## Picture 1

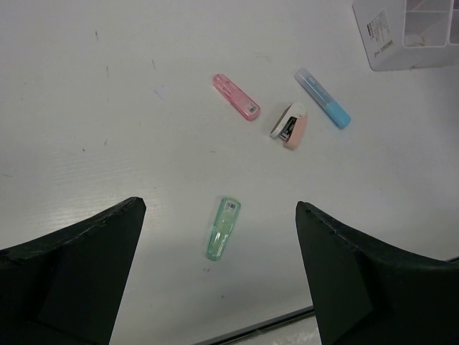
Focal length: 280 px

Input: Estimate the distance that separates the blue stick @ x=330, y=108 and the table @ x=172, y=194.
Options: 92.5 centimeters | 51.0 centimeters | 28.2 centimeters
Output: 28.2 centimeters
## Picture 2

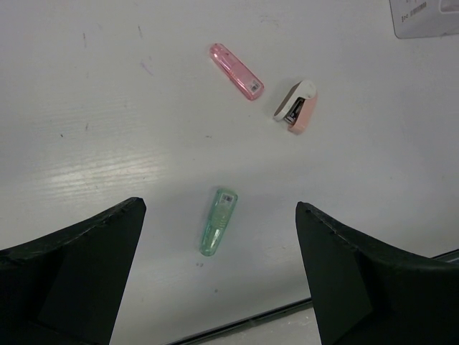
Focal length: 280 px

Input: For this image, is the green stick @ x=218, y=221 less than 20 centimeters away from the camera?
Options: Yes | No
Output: No
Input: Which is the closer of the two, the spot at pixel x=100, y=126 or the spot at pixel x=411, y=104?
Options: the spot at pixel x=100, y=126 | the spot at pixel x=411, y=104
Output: the spot at pixel x=100, y=126
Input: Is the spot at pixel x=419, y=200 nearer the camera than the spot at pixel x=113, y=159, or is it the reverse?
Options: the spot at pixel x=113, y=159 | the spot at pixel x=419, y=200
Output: the spot at pixel x=113, y=159
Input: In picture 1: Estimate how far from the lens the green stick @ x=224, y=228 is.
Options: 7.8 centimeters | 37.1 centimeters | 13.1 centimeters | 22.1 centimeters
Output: 37.1 centimeters
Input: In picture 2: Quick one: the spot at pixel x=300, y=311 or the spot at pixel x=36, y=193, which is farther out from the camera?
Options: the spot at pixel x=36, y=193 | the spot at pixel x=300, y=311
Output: the spot at pixel x=300, y=311
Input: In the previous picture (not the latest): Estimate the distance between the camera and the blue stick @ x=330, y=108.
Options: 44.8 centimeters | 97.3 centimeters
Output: 44.8 centimeters
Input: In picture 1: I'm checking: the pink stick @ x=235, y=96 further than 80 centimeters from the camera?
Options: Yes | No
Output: No
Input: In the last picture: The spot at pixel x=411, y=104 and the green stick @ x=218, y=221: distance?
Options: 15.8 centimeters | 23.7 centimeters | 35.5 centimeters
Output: 35.5 centimeters
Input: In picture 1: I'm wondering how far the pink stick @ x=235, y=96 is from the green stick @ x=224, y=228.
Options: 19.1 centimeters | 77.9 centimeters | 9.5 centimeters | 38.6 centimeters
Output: 19.1 centimeters
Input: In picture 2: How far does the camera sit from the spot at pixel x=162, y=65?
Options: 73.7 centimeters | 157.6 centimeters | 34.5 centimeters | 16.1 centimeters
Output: 34.5 centimeters
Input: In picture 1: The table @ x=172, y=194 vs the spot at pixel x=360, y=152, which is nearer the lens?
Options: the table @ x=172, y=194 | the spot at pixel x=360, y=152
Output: the table @ x=172, y=194
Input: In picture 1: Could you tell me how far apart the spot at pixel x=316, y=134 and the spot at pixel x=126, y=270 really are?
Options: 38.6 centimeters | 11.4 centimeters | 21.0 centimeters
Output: 38.6 centimeters
